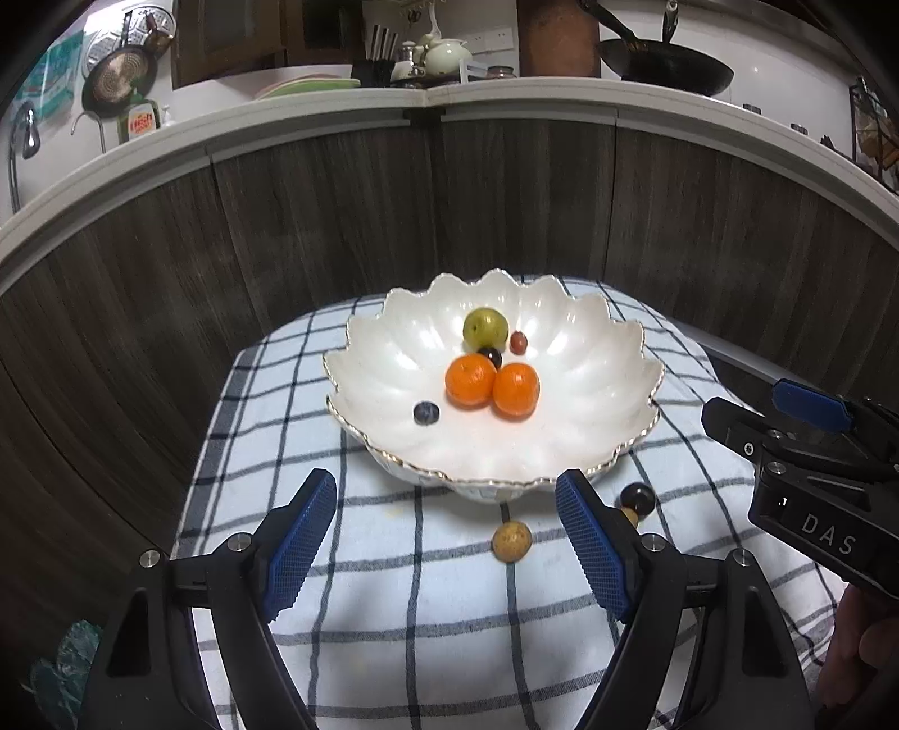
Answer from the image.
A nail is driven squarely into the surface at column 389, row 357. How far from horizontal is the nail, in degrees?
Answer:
43
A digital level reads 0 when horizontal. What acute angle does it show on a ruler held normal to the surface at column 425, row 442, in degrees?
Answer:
80
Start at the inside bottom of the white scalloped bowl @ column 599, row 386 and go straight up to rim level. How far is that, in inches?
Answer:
2.4
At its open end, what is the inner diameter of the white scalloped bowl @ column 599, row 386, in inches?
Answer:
10.8
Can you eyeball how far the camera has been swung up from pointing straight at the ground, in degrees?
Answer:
52
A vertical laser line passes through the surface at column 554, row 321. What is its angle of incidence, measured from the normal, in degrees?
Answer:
50
